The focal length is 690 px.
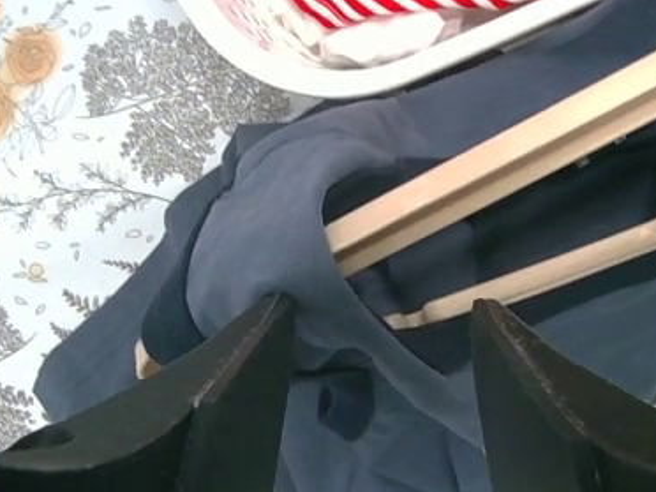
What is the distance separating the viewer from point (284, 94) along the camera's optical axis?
0.362m

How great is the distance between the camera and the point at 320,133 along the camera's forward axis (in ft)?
0.574

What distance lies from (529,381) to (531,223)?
8.84 inches

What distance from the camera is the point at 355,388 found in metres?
0.292

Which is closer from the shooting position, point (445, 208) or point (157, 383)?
point (157, 383)

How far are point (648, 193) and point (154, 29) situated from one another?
0.262 m

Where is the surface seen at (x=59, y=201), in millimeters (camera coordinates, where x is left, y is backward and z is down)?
(144, -385, -24)

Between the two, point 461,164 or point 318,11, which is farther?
point 318,11

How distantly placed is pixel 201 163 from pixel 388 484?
0.615ft

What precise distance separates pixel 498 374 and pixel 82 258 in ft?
1.028

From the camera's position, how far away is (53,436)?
7.9 centimetres

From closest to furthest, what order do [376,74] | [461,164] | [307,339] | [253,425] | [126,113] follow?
[253,425], [461,164], [307,339], [376,74], [126,113]

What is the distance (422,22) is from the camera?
0.304m

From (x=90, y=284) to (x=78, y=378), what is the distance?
1.96 inches

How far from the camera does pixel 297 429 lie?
1.028ft

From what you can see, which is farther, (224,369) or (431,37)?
(431,37)

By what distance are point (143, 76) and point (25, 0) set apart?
7.7 centimetres

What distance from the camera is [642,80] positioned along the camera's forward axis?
12.1 centimetres

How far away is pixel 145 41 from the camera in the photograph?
0.372 meters

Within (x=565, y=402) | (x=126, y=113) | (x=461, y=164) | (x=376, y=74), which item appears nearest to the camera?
(x=565, y=402)

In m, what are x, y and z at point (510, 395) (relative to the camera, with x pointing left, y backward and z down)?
(-0.028, -0.105, 0.023)

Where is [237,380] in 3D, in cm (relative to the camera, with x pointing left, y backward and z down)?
(1.3, -10.2, 1.9)

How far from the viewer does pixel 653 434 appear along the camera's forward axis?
7.4 cm
